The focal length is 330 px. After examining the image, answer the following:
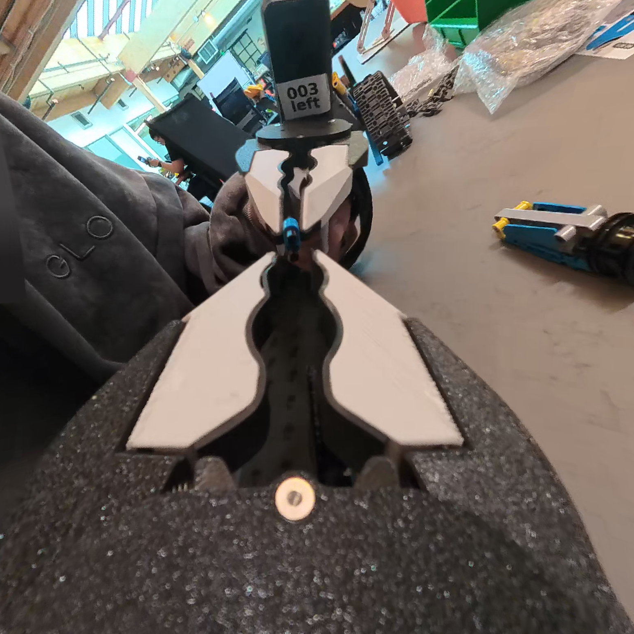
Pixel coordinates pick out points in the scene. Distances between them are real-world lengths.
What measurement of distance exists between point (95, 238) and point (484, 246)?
1.021 ft

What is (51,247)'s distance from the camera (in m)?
0.245

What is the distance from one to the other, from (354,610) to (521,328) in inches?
6.99

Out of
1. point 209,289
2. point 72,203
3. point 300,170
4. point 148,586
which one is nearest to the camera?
point 148,586

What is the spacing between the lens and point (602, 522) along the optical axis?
0.128m

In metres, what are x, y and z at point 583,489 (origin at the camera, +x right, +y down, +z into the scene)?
(0.099, 0.063, 0.135)

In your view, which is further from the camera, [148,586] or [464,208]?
[464,208]

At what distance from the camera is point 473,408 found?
0.074 m

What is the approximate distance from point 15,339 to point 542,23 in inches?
19.46

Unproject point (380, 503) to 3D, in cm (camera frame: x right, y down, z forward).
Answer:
(1.0, 2.8, 5.4)

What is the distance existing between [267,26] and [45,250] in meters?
0.231

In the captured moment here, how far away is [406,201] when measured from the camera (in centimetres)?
32.8

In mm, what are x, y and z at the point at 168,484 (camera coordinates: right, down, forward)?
(-26, 29, 59)

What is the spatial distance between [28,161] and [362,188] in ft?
0.869

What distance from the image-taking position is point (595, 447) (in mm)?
140

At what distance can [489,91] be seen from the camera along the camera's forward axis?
1.045 feet

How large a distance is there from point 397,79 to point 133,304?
528mm

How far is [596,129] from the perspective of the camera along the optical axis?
234 mm

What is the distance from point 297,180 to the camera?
220 mm

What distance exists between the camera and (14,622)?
1.63 inches

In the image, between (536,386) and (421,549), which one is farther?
(536,386)

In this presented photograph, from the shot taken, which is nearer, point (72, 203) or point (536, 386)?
point (536, 386)

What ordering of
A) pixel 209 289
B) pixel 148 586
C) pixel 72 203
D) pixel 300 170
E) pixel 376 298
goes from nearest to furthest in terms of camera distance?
pixel 148 586 → pixel 376 298 → pixel 300 170 → pixel 72 203 → pixel 209 289
